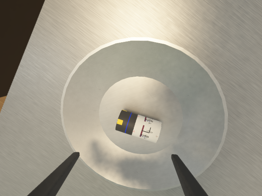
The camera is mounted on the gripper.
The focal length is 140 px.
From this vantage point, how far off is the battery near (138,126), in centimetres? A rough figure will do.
Roughly 16 centimetres.
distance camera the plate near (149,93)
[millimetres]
Roughly 171 millimetres from the viewpoint.
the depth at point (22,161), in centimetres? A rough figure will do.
Depth: 25 centimetres.
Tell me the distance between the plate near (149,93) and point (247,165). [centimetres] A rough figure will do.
It comes to 16 centimetres.
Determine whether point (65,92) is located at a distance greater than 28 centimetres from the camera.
nope
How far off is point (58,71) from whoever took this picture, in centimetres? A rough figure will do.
The depth is 19 centimetres.
